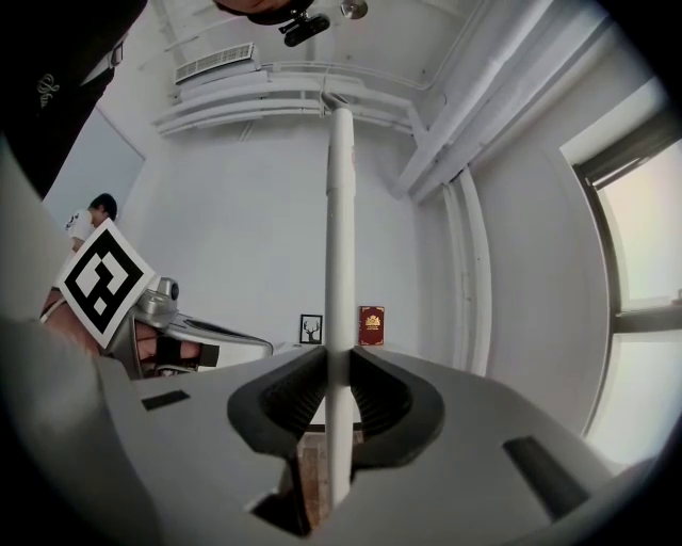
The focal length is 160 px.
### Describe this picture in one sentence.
A fisheye view from a gripper shows its dark jaws around a long white rod in a white-walled room, with a window on the right and a black-and-white square marker on the left.

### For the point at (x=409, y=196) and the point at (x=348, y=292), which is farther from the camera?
point at (x=409, y=196)

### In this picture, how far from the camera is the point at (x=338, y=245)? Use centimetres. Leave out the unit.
10.6

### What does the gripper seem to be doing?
Holding a long white rod upright

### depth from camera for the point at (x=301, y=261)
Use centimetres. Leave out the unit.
113.6

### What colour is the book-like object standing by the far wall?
It is dark red with gold markings.

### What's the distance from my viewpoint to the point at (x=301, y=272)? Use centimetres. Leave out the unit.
112.4

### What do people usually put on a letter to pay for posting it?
A postage stamp

